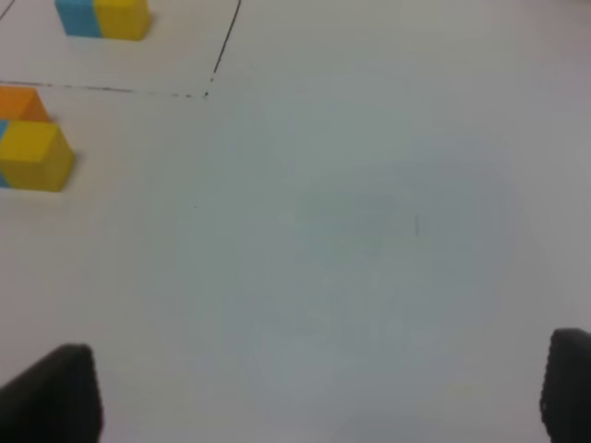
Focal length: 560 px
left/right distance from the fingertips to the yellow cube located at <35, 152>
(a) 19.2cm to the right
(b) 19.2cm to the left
(b) 19.2cm to the left
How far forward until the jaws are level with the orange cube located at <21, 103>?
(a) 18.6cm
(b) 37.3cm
(b) 37.3cm
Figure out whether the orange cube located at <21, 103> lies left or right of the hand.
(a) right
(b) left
(b) left
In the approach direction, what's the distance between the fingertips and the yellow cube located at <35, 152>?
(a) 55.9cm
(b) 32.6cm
(b) 32.6cm
